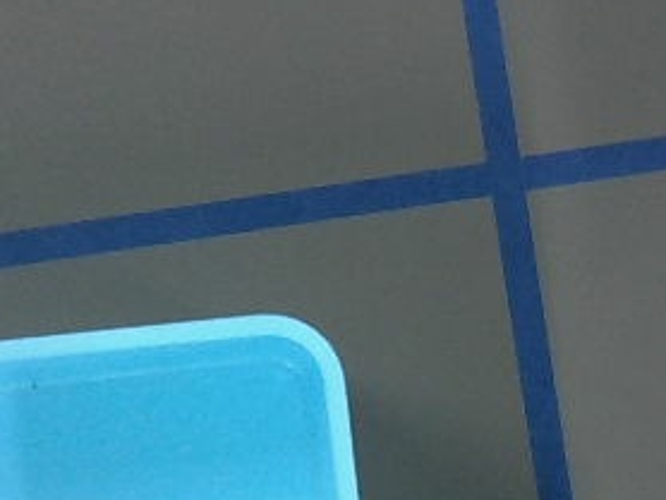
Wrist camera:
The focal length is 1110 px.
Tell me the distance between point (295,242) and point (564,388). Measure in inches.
Around 3.5 in.
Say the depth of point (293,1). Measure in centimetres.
33.2 cm from the camera.
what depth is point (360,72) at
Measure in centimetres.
Around 33.0 cm.
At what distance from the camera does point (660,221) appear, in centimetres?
It's about 32.5 cm away.
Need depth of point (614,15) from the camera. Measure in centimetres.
That's 32.9 cm.
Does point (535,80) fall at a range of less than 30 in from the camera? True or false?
true
